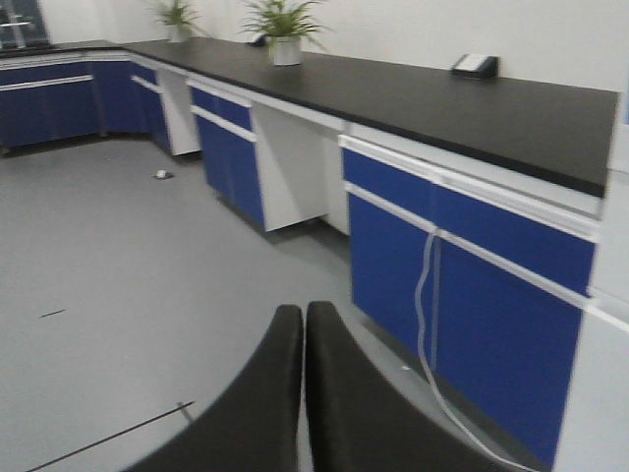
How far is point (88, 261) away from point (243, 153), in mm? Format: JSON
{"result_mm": 865}
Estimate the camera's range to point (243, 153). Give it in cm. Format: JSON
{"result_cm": 218.1}
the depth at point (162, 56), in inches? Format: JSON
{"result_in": 118.0}
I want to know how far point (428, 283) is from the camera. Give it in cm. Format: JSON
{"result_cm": 124.5}
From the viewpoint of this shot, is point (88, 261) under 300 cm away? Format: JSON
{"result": true}
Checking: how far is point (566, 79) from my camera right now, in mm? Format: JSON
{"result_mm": 1384}
